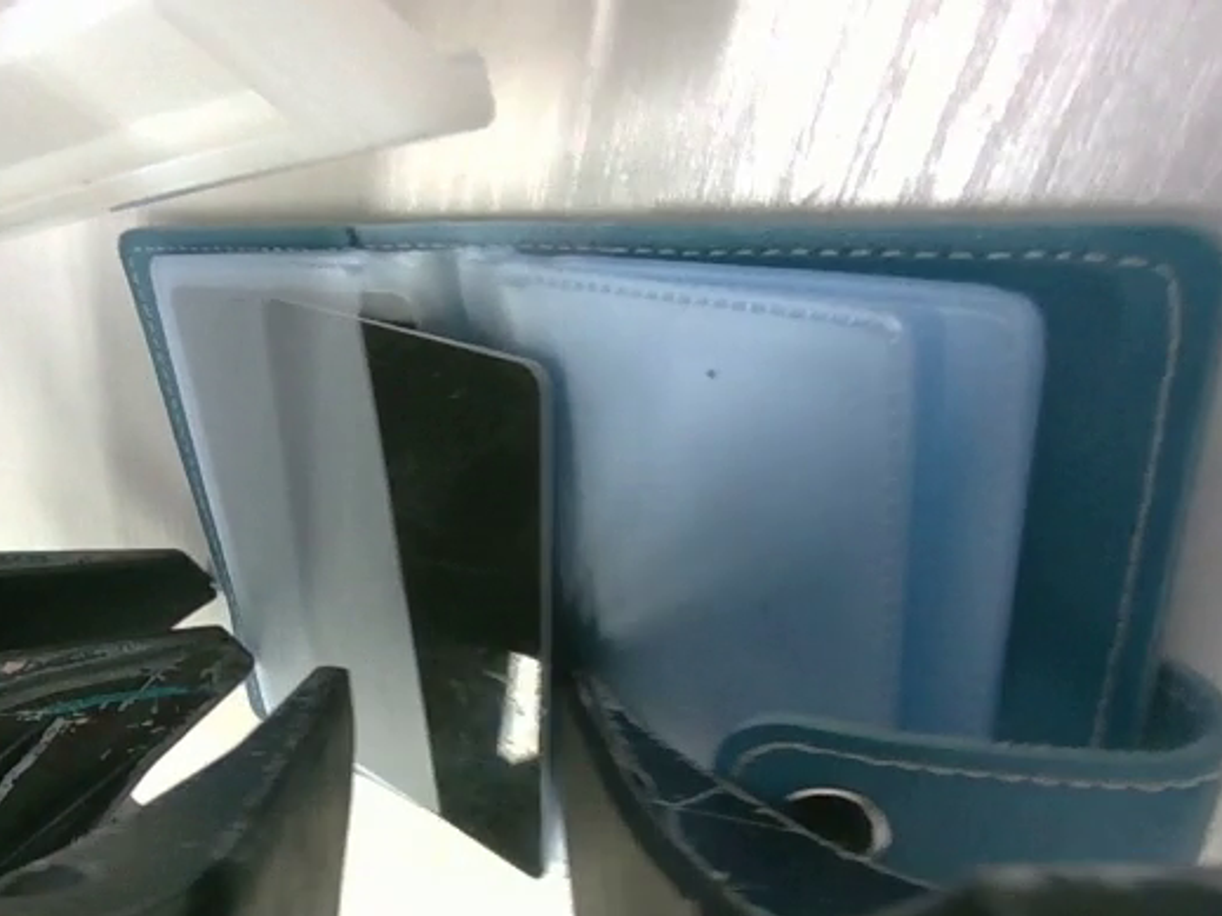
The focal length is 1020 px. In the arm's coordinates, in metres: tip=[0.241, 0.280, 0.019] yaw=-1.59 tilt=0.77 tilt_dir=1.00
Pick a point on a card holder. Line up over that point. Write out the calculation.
Card holder: at (1088, 782)
Spot straight below the gripper: (466, 673)
Error right in the picture ≈ 0.078 m
Error up in the picture ≈ 0.024 m (measured in the arm's xy plane; from this camera angle, the point appears below the landing spot)
Picture right, in the arm's axes = (cos(yaw), sin(yaw)) = (cos(-1.59), sin(-1.59)) = (-0.019, -1.000)
Picture up, in the arm's axes = (-sin(yaw), cos(yaw)) = (1.000, -0.019)
Move = error right × picture right + error up × picture up = 0.078 × (-0.019, -1.000) + 0.024 × (1.000, -0.019) = (0.023, -0.078) m
Goal = tip + move = (0.241, 0.280) + (0.023, -0.078) = (0.264, 0.202) m
Length of the move = √(0.023² + (-0.078)²) = 0.081 m
Lined up before moving (within 0.02 m)? 0.081 ≥ 0.02, so no
